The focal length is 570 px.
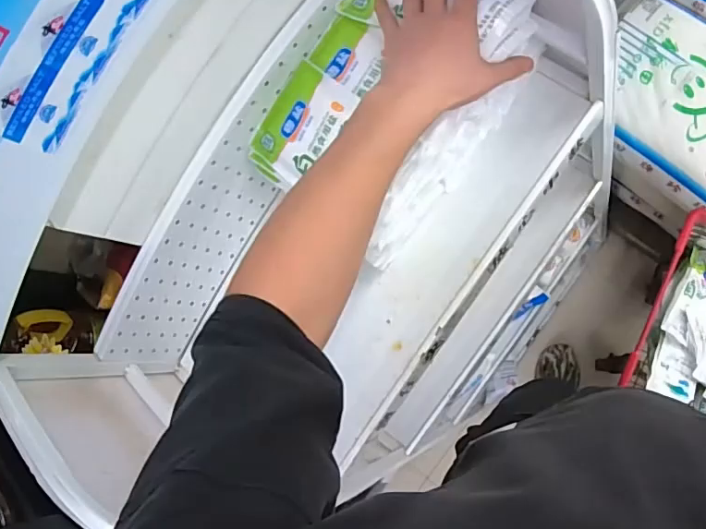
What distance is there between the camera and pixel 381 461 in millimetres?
874

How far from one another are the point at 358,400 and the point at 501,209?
26.8 centimetres

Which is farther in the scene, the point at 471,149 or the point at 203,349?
the point at 471,149

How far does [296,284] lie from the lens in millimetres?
413

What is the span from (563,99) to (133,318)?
0.555 m

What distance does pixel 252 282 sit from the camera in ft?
1.379

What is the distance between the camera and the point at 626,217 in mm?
1357

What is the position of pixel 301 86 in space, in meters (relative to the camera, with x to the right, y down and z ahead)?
(-0.062, -0.189, 0.590)

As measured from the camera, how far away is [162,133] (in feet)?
1.799

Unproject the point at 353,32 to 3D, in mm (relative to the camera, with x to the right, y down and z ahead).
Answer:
(-10, -249, 580)

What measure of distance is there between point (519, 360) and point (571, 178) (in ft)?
2.378

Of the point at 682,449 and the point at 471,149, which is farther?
the point at 471,149

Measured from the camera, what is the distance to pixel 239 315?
41.7 centimetres

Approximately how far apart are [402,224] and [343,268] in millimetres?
171

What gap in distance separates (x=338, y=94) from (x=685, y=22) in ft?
2.598

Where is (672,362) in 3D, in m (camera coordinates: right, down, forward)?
(0.546, 0.168, 0.858)

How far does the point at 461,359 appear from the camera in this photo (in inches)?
36.34

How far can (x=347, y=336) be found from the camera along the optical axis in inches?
26.18

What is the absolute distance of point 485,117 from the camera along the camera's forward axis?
587mm

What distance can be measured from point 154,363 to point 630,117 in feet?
2.912
